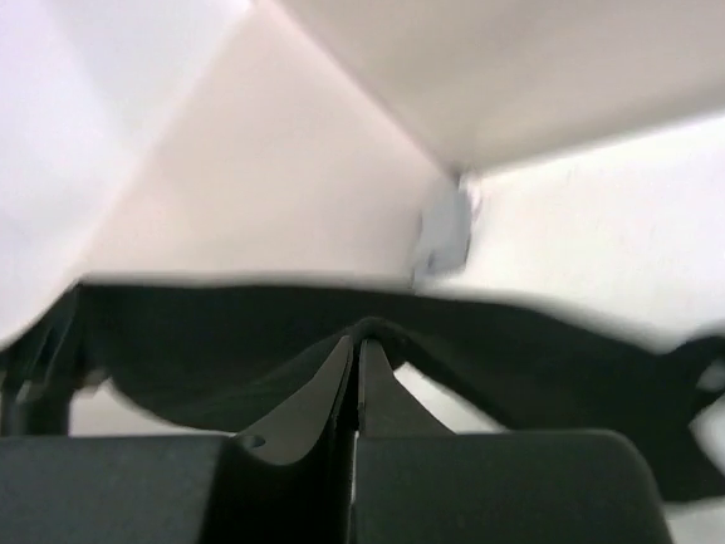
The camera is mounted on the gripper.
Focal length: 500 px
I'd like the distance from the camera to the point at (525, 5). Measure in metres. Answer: About 0.722 metres from the camera.
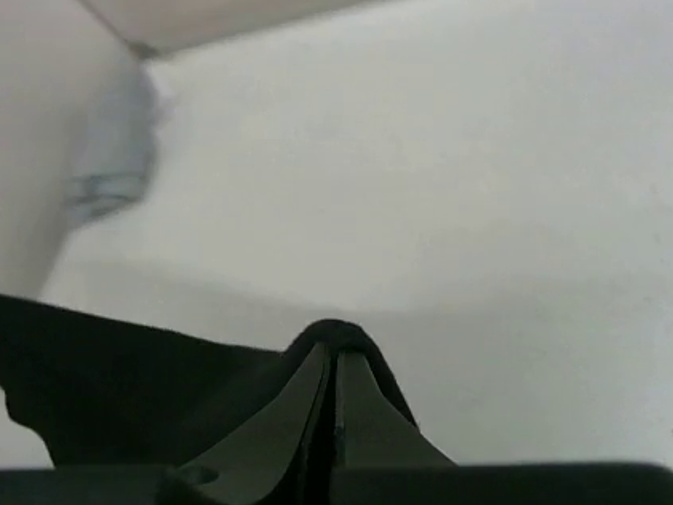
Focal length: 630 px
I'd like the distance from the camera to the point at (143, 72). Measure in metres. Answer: About 0.871 metres from the camera.
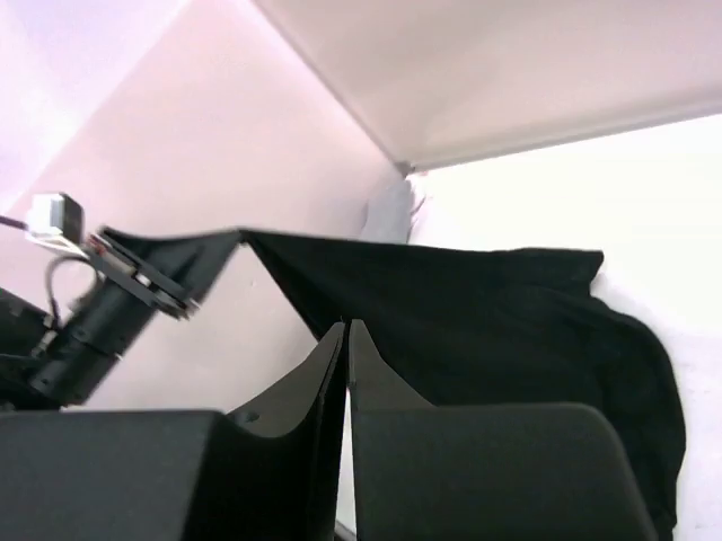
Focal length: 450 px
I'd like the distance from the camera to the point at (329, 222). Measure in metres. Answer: About 0.986 metres from the camera.
